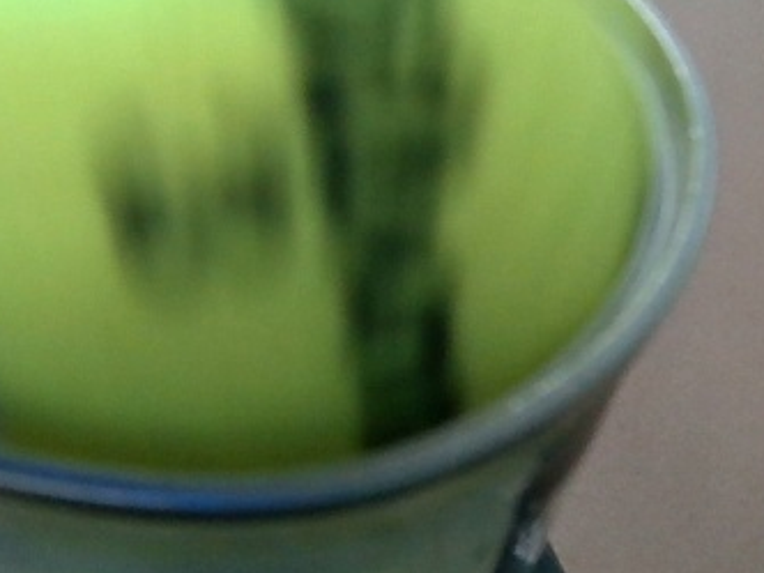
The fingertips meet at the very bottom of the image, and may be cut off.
Is the closest approach of the TCP's axis to the ball at (222, 146) within 3.7 cm?
=> no
Approach-axis distance from fingertips to the ball at (222, 146), please. No need to be exact.
=> 1 cm
